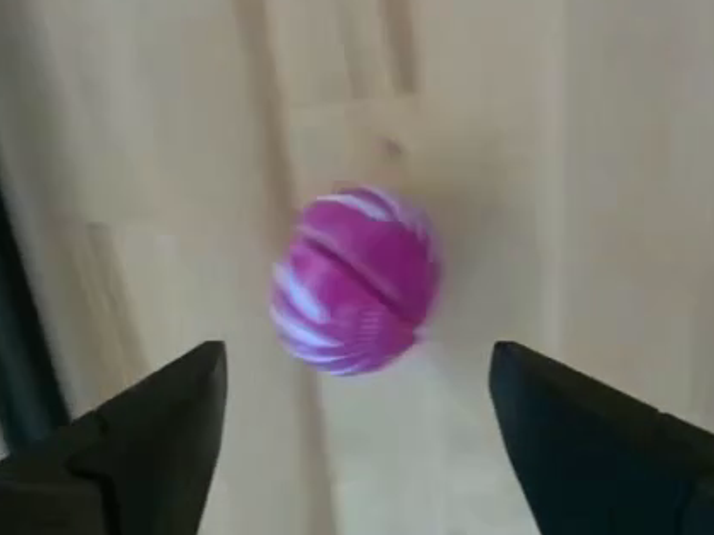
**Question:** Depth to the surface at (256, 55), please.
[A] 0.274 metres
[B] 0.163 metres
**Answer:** B

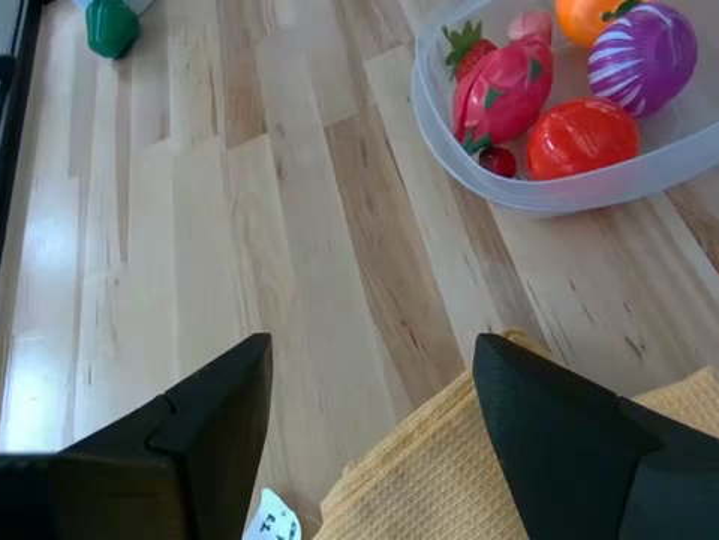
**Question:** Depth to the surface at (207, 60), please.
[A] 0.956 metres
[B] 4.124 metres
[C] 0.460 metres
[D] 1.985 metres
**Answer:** C

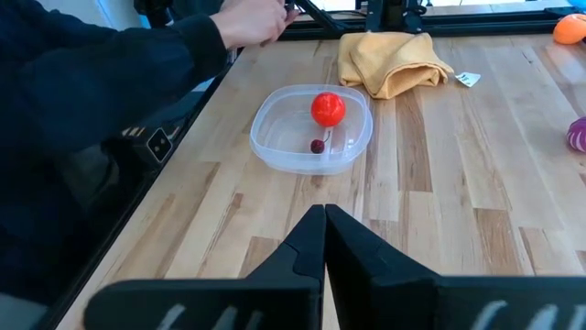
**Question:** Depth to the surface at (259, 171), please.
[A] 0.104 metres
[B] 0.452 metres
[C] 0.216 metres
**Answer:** B

